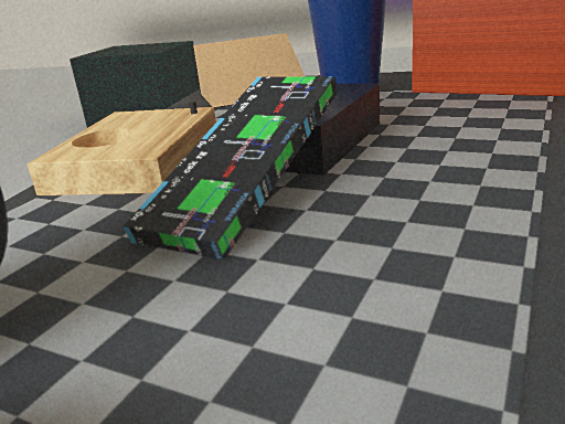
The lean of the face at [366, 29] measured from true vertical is 6°.
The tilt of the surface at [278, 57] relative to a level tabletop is 36°.
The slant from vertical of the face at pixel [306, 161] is 0°.
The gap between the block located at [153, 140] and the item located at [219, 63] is 8.2 cm.
